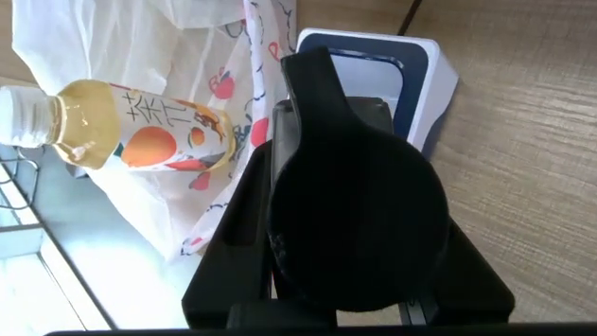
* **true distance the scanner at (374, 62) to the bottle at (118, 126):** 18.6 centimetres
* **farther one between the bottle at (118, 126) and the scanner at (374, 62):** The bottle
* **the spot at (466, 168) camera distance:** 19.8 centimetres
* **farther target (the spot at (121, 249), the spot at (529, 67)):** The spot at (121, 249)
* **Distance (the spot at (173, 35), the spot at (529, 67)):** 35.1 centimetres
